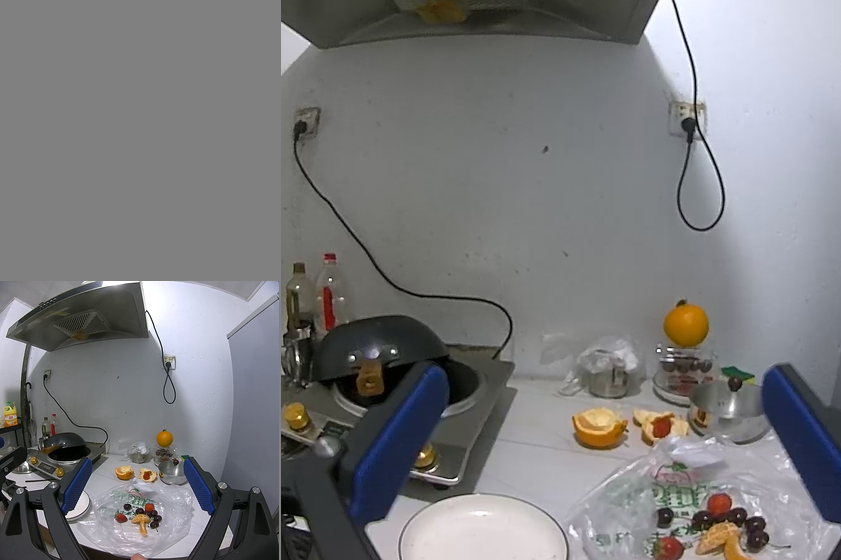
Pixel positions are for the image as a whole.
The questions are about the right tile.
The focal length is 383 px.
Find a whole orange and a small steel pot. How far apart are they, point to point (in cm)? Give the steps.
Whole orange: at (686, 325), depth ~ 75.1 cm
Small steel pot: at (730, 409), depth ~ 60.4 cm
Difference across the image ~ 13.7 cm
Depth difference = 75.1 - 60.4 = 14.7 cm
Straight-line distance = sqrt(difference across the image**2 + depth difference**2) = sqrt(13.7**2 + 14.7**2) = 20.1 cm
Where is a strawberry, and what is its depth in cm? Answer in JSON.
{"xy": [659, 426], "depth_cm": 61.7}
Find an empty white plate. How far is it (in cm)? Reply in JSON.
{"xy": [483, 550], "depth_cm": 32.3}
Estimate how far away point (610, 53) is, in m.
0.84
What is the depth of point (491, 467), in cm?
50.2
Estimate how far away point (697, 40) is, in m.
0.86
